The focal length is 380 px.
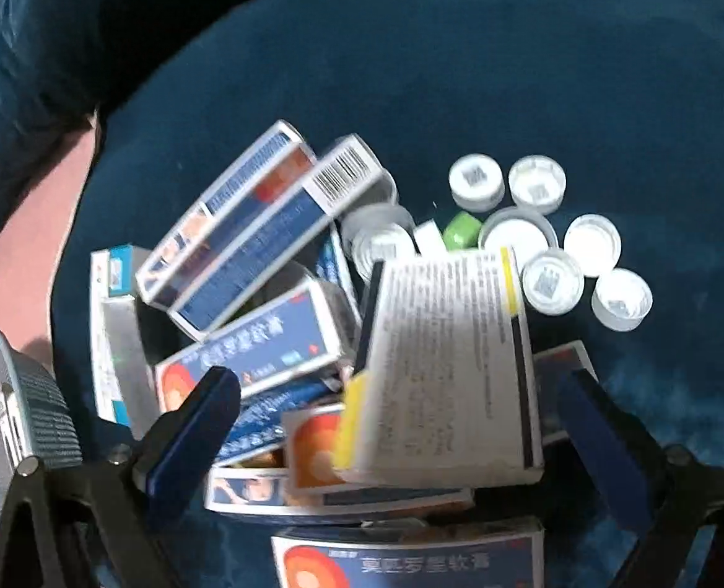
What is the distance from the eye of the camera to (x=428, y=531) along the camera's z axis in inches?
6.15

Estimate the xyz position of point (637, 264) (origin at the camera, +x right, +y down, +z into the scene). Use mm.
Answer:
(143, -13, 161)

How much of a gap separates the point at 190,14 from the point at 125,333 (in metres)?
0.390

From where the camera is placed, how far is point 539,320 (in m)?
0.175

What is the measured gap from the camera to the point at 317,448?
5.57 inches

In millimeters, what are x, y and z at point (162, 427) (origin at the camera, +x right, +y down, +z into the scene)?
(-49, 33, 80)

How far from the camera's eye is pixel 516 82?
217 millimetres

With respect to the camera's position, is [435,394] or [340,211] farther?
[340,211]

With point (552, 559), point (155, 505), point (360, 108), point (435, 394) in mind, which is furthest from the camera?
point (360, 108)

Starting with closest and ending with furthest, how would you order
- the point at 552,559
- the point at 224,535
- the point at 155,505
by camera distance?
the point at 155,505 < the point at 552,559 < the point at 224,535

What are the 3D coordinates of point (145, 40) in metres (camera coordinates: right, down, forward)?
(-0.276, -0.303, 0.336)

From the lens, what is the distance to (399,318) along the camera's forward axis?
14.0cm

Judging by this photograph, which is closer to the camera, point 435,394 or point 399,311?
point 435,394

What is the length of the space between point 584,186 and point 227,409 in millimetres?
206

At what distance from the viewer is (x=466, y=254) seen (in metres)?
0.148

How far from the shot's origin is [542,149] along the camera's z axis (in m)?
0.199

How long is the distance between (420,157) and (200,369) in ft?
0.587

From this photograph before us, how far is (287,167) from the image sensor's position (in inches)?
7.65

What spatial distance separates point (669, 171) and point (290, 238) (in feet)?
0.733

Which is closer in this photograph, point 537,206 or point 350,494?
point 350,494

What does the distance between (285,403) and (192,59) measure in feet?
1.324

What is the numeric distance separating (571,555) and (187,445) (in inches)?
7.14

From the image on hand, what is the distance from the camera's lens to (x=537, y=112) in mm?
206
